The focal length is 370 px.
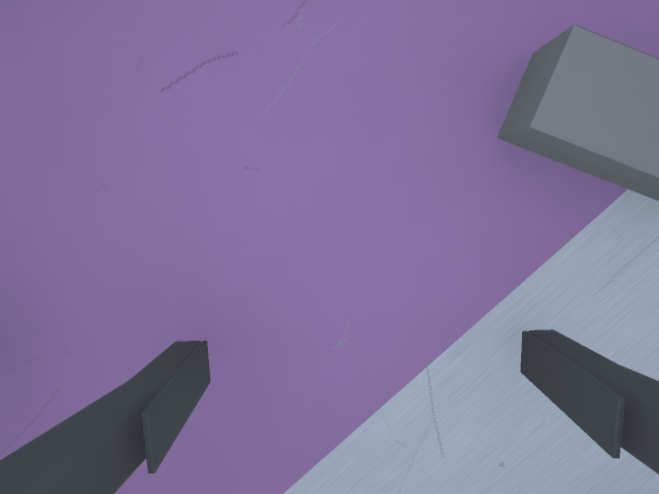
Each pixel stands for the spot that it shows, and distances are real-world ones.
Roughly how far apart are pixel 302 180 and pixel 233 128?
1.01 inches

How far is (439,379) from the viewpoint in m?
0.12

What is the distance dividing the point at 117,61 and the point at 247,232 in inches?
2.43

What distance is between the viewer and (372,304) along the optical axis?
0.12 m

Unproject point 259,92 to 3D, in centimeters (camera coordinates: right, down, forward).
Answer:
(-2.0, -4.5, 10.9)

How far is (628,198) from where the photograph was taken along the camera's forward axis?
11.2 cm

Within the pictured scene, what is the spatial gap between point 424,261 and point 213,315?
6.9 cm

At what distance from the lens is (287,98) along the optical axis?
0.11 metres

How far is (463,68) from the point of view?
107 millimetres

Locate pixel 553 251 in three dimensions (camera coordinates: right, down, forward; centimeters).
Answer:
(6.9, 0.1, 11.4)

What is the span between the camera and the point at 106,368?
0.12m

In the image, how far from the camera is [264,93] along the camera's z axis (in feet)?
0.36

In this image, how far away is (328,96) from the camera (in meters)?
0.11

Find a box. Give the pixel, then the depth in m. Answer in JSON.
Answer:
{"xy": [591, 109], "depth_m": 0.089}

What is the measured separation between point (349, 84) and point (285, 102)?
0.02 meters
